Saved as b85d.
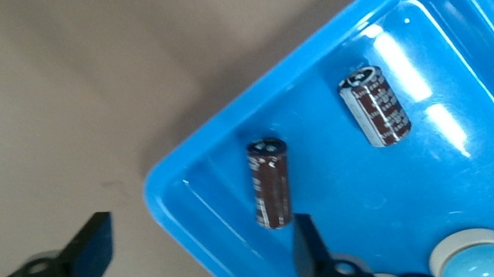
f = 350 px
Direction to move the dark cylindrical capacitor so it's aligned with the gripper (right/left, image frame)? left
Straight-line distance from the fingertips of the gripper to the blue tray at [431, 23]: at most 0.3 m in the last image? yes
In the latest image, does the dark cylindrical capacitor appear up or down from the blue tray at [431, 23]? down
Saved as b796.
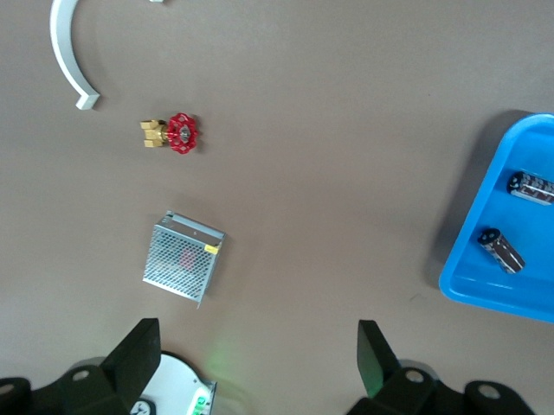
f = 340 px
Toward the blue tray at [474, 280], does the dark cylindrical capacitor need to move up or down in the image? down
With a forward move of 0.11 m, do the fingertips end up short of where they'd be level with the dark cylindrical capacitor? yes
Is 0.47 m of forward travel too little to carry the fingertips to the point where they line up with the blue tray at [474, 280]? no
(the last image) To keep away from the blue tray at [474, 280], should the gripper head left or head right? left
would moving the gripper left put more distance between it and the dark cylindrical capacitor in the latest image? yes
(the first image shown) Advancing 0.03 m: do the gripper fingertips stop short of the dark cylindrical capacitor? yes
